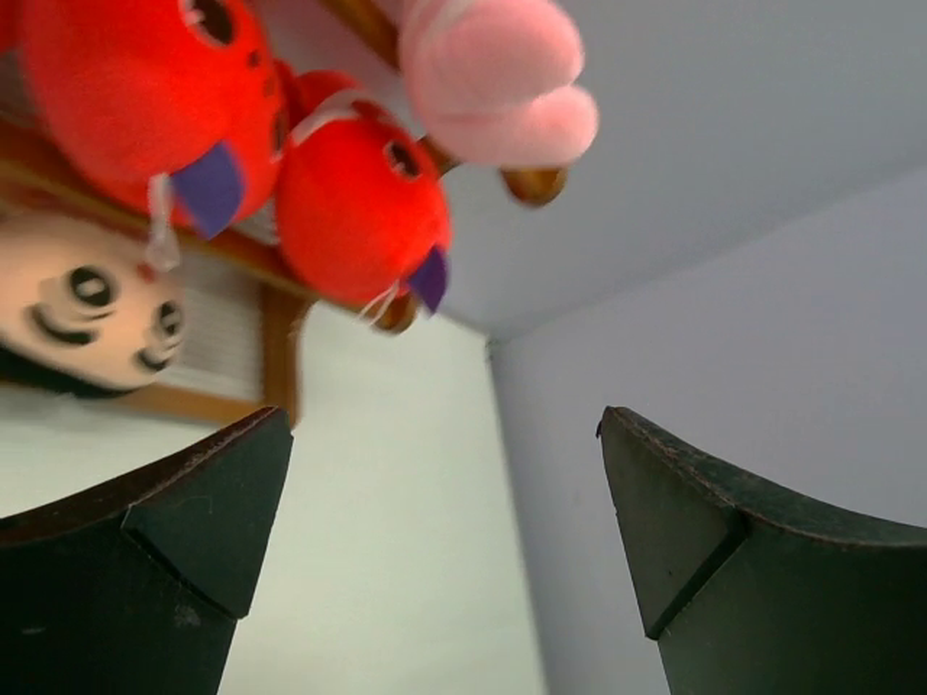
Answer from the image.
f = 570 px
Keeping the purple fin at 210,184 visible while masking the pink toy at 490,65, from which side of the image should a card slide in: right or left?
right

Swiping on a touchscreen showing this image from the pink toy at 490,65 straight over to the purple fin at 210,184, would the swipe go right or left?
left

